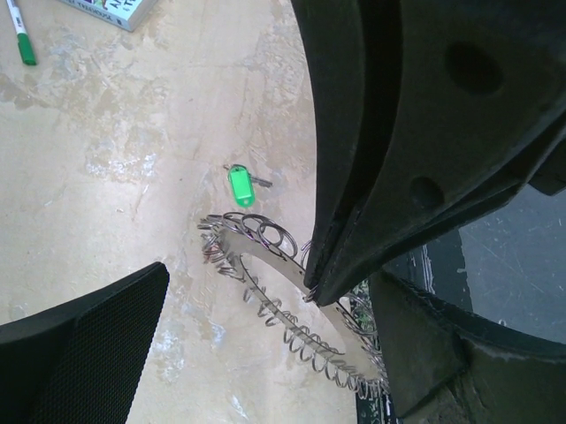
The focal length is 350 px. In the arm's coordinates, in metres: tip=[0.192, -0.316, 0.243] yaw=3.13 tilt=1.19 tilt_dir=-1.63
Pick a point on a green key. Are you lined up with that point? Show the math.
Green key: pixel (239, 176)
Where the gripper would land if lowered straight down: (254, 313)
Offset right in the picture ≈ -0.022 m
Offset up in the picture ≈ 0.153 m
Picture right, in the arm's axes = (cos(yaw), sin(yaw)) = (cos(3.13), sin(3.13)) = (-1.000, 0.012)
Picture up, in the arm's axes = (-sin(yaw), cos(yaw)) = (-0.012, -1.000)
Move = offset right * picture right + offset up * picture up = -0.022 * (-1.000, 0.012) + 0.153 * (-0.012, -1.000) = (0.020, -0.153) m
Goal = tip + move = (0.192, -0.316) + (0.020, -0.153) = (0.212, -0.469) m
Length of the move = sqrt(0.020^2 + (-0.153)^2) = 0.154 m
Lined up (within 0.02 m)? 0.154 >= 0.02, so no
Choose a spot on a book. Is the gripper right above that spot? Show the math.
Book: pixel (125, 13)
Where the gripper would land if lowered straight down: (254, 313)
Offset right in the picture ≈ -0.173 m
Offset up in the picture ≈ 0.358 m
Picture right, in the arm's axes = (cos(yaw), sin(yaw)) = (cos(3.13), sin(3.13)) = (-1.000, 0.012)
Picture up, in the arm's axes = (-sin(yaw), cos(yaw)) = (-0.012, -1.000)
Move = offset right * picture right + offset up * picture up = -0.173 * (-1.000, 0.012) + 0.358 * (-0.012, -1.000) = (0.169, -0.360) m
Goal = tip + move = (0.192, -0.316) + (0.169, -0.360) = (0.361, -0.676) m
Length of the move = sqrt(0.169^2 + (-0.360)^2) = 0.398 m
Lined up (within 0.02 m)? 0.398 >= 0.02, so no
